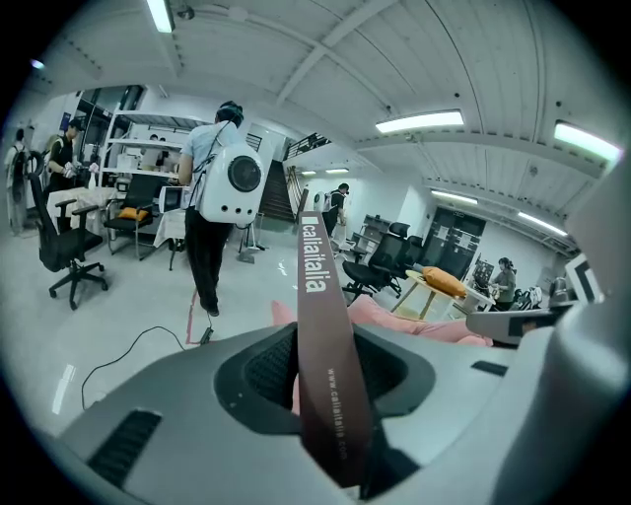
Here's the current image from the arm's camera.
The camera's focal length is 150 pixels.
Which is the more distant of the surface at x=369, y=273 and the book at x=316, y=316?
the surface at x=369, y=273
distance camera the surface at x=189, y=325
approximately 2.7 feet
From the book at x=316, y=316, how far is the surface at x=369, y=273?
approximately 5.9 feet
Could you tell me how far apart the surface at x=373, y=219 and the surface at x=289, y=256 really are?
approximately 8.6 feet
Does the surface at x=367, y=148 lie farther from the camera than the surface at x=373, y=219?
no
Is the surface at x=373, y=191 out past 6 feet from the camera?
yes
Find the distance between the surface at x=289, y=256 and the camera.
approximately 9.1 feet
